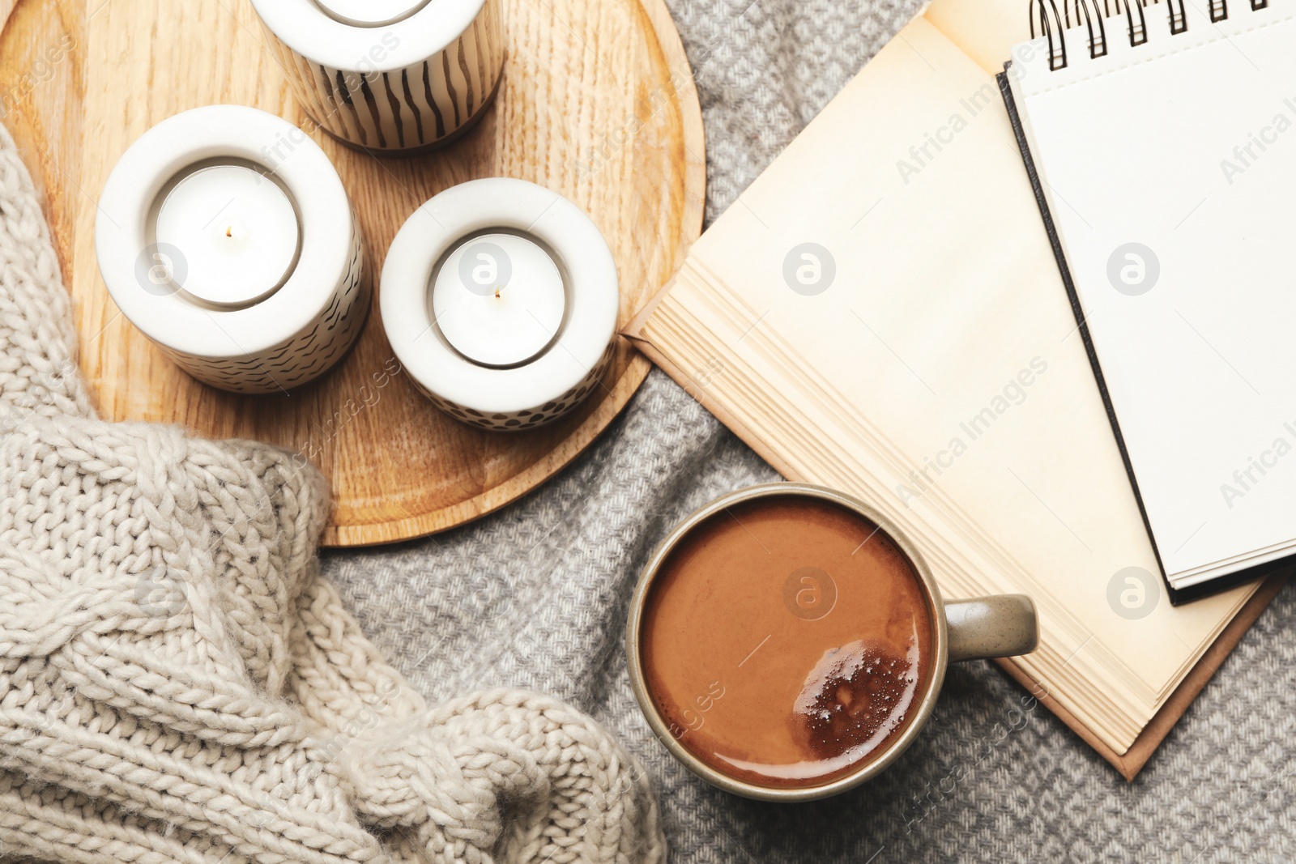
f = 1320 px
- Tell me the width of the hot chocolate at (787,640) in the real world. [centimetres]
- Maybe 8.1 centimetres.
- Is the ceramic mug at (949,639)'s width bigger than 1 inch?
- yes
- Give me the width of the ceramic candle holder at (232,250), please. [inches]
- Close to 2.8 inches.
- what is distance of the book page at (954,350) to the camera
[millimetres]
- Roughly 424 millimetres from the viewpoint.
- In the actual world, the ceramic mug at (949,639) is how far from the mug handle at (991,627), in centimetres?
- 1.3 centimetres
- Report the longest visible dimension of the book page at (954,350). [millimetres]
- Maybe 216 millimetres.
